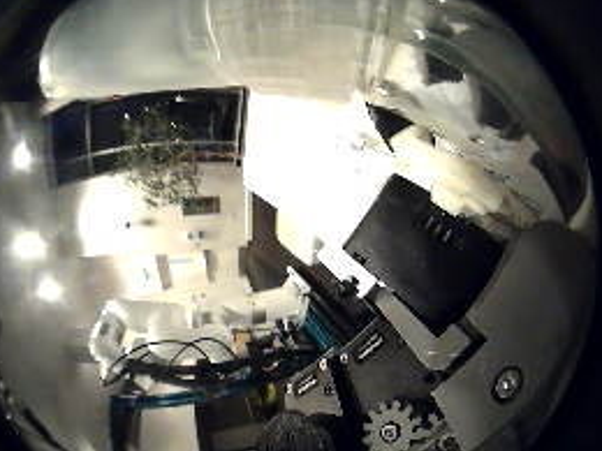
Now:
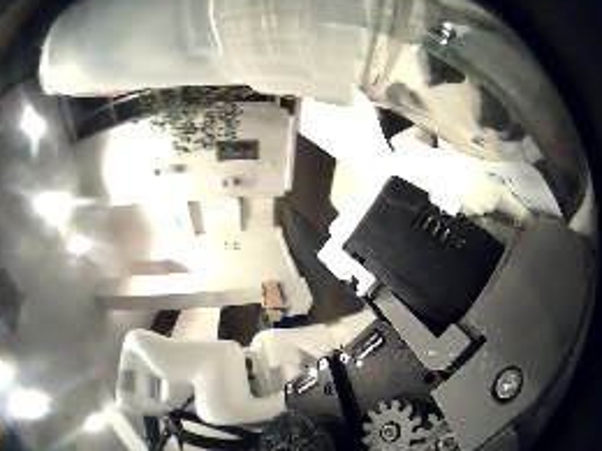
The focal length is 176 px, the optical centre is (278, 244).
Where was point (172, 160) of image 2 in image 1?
[142, 215]
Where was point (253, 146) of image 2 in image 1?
[215, 202]
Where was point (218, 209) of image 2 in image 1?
[185, 262]
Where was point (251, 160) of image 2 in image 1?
[213, 215]
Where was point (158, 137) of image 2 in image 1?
[131, 192]
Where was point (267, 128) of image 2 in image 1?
[227, 185]
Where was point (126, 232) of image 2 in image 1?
[98, 286]
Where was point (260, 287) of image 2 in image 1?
[230, 335]
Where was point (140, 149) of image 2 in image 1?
[113, 202]
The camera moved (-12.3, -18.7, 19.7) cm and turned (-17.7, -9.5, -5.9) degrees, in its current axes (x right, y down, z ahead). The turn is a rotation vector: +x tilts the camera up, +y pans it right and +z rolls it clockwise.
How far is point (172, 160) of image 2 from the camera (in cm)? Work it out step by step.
Match in image 1: (142, 215)
Lens distortion: too large to triangulate
Depth by eye ≈ 248.8 cm
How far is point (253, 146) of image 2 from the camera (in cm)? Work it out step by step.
Match in image 1: (215, 202)
Lens distortion: too large to triangulate
Depth by eye ≈ 269.8 cm
